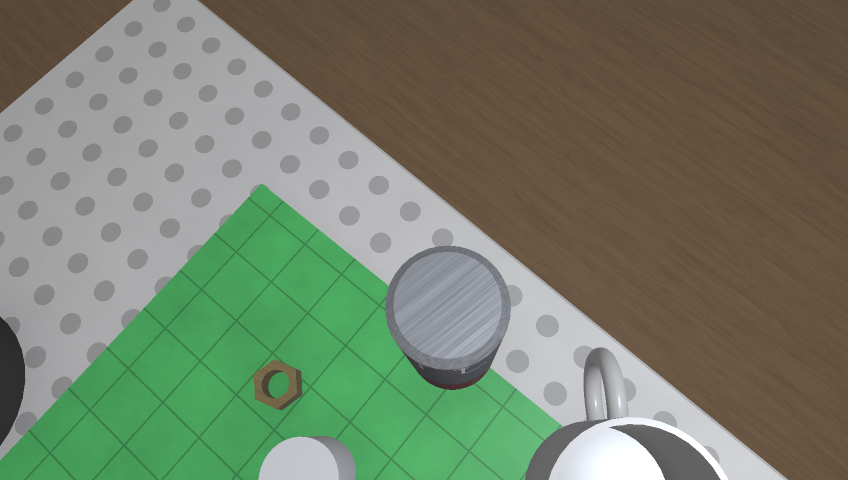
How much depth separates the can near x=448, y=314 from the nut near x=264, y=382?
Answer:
~12.1 centimeters
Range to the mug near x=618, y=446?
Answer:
~35.2 centimeters
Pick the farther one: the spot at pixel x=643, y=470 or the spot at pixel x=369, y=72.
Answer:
The spot at pixel x=369, y=72
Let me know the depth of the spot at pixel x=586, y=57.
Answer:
~132.6 centimeters
